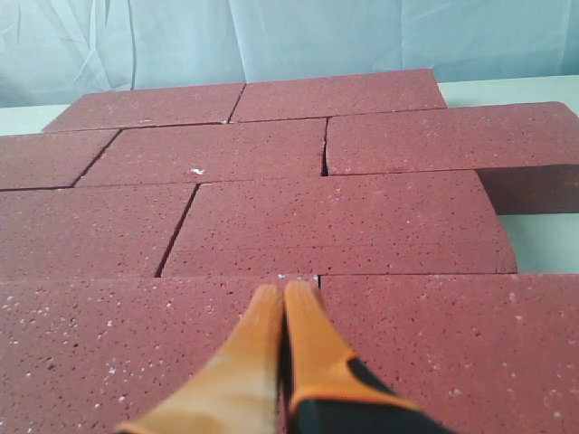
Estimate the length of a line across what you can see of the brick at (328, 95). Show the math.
Real size ≈ 23.2 cm
Endpoints: (238, 102), (437, 88)
Size in pixels = √((437 − 238)² + (102 − 88)²) = 199 px
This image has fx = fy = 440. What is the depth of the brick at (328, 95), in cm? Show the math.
Distance from the camera = focal length × real size ÷ size in pixels = 440 × 23.2 ÷ 199 = 51.3 cm
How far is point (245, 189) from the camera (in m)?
0.386
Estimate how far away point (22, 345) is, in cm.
27.4
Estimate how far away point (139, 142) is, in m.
0.487
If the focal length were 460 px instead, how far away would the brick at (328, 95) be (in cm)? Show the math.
Distance from the camera = focal length × real size ÷ size in pixels = 460 × 23.2 ÷ 199 = 53.6 cm
